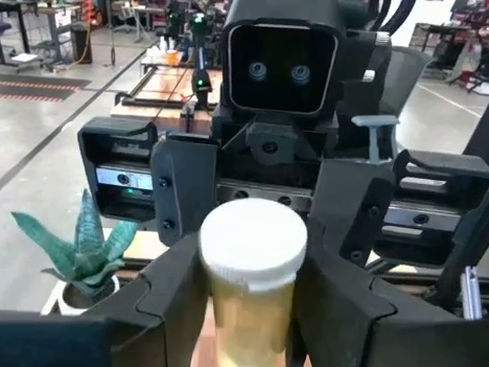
If the gripper has to reach the white cap at [253, 233], which way should it move vertically in the image, up or down?
up

To place the potted plant at the white cap at [253, 233], which direction across the image would it travel, left or right?
right

Would the fingertips undershoot the level of the potted plant were the gripper moved 7 in forward along its axis? Yes or no?
Yes

With respect to the camera, is the potted plant moved farther or closer when it's brought to the white cap at [253, 233]?
closer

Considering only up and down in the image, which one takes the gripper toward the potted plant?
down

